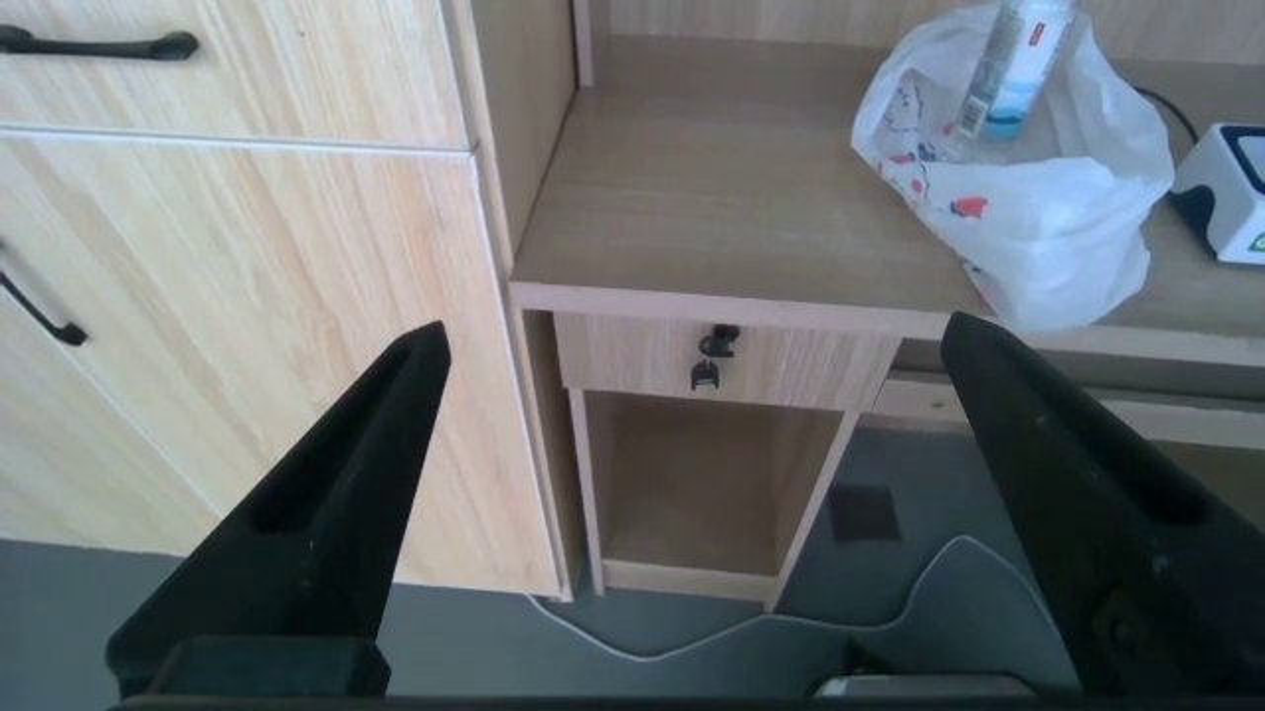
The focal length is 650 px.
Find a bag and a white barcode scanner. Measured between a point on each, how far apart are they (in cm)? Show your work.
Bag: at (1038, 218), depth ~ 43.7 cm
White barcode scanner: at (1218, 186), depth ~ 53.8 cm
Offset in the image plane ~ 21.9 cm
Depth offset = 53.8 - 43.7 = 10.1 cm
Distance = sqrt(offset in the image plane**2 + depth offset**2) = sqrt(21.9**2 + 10.1**2) = 24.1 cm
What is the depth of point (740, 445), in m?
1.074
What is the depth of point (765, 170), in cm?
60.7
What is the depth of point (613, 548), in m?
0.972
